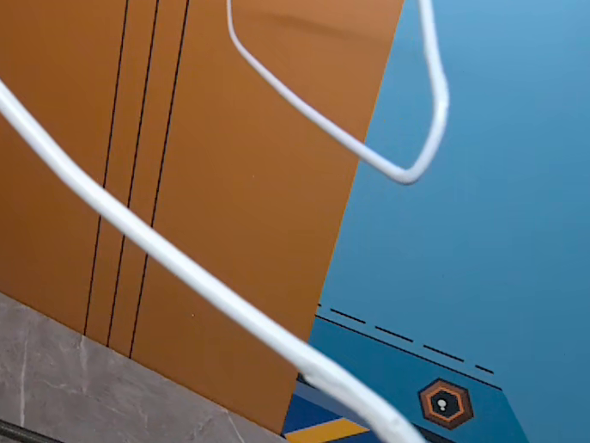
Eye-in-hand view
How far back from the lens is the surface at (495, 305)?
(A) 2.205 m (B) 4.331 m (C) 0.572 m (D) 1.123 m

(C) 0.572 m

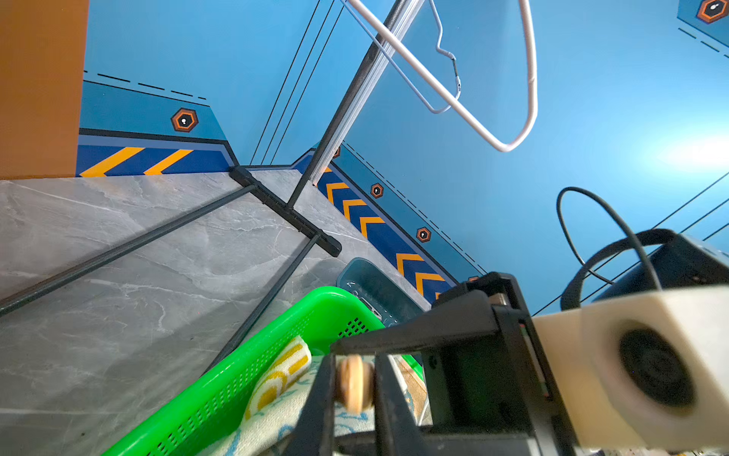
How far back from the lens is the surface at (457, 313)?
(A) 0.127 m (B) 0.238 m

(A) 0.127 m

